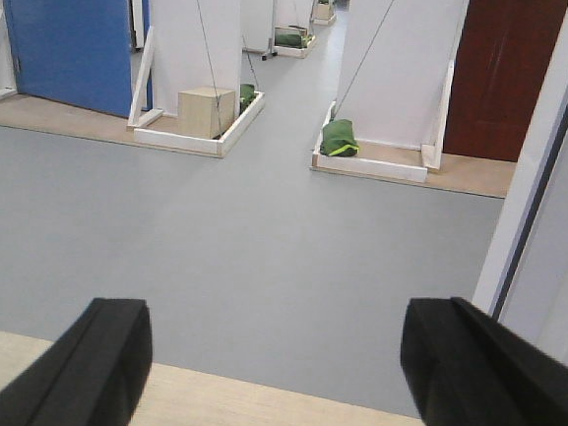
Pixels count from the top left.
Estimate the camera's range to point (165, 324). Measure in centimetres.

157 centimetres

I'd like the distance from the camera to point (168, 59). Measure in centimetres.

319 centimetres

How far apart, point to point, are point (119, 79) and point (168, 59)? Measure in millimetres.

341 millimetres

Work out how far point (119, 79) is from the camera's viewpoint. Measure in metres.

3.16 metres

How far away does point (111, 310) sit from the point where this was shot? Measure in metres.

0.11 metres

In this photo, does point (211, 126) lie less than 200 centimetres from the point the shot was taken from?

no

